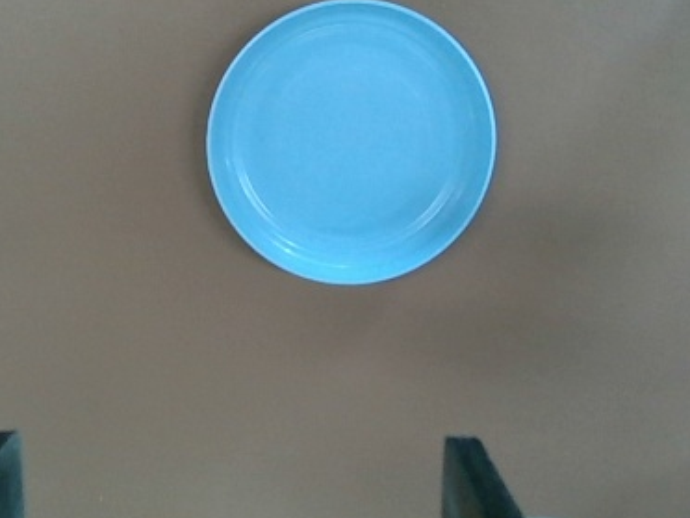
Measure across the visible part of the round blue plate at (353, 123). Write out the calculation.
Real size ~ 19.8 cm
Edges: (208, 141), (494, 141)
Apparent size = 494 - 208 = 286 px
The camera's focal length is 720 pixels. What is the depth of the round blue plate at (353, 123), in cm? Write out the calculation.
Distance from the camera = focal length * real size / apparent size = 720 * 19.8 / 286 = 49.8 cm
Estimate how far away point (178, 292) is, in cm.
54.2
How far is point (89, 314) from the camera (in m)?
0.547
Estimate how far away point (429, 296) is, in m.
0.542
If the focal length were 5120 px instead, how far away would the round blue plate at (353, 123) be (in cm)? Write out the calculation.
Distance from the camera = focal length * real size / apparent size = 5120 * 19.8 / 286 = 354.5 cm
